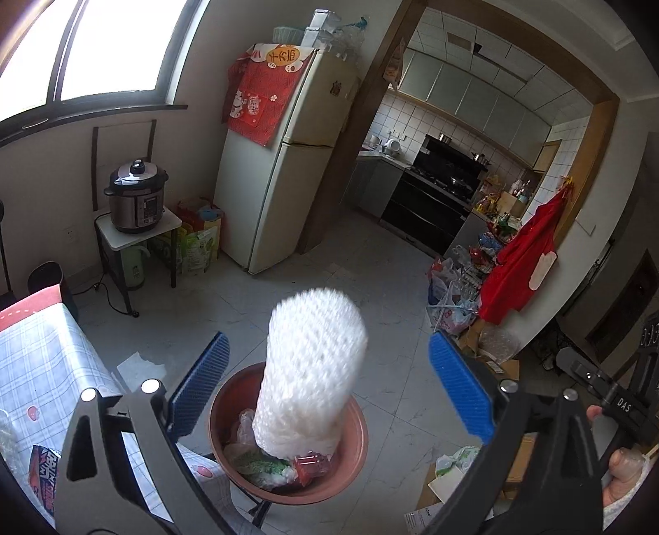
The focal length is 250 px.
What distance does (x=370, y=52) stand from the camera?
3.786 ft

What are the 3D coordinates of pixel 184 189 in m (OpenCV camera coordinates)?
(-0.930, -0.478, 1.385)

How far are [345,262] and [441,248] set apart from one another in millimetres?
1436

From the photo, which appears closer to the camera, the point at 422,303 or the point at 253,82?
the point at 253,82

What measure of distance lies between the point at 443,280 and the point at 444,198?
3.578ft

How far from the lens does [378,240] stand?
277.2cm

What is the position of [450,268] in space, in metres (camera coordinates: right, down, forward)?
(1.222, 0.040, 2.374)

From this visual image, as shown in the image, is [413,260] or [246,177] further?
[413,260]

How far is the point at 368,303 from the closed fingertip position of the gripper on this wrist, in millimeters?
1743

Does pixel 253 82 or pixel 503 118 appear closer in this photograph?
pixel 253 82

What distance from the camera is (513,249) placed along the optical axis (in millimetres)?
1385

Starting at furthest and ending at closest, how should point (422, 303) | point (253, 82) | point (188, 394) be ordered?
point (422, 303), point (253, 82), point (188, 394)

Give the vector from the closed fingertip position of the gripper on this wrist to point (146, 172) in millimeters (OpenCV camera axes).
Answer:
(-763, -418, 673)

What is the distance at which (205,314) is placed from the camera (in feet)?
4.028

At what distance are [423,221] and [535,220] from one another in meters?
1.687

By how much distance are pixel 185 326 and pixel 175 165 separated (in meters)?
0.924

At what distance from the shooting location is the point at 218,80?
1069 mm

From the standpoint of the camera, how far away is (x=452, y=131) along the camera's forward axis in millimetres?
2716

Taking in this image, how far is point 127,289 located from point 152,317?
0.237 meters

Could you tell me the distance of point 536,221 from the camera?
119.4 cm

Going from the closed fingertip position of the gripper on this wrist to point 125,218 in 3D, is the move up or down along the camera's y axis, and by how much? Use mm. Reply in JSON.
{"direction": "up", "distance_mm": 224}

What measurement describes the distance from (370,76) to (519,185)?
7.205 feet

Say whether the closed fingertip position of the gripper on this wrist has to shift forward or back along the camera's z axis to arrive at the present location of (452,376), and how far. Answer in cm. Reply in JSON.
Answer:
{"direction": "back", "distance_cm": 4.3}

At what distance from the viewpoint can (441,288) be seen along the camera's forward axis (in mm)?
2062

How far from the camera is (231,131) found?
1241 millimetres

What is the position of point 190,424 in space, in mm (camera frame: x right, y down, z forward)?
(-51, 59, 69)

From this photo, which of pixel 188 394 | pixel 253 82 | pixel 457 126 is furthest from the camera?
pixel 457 126
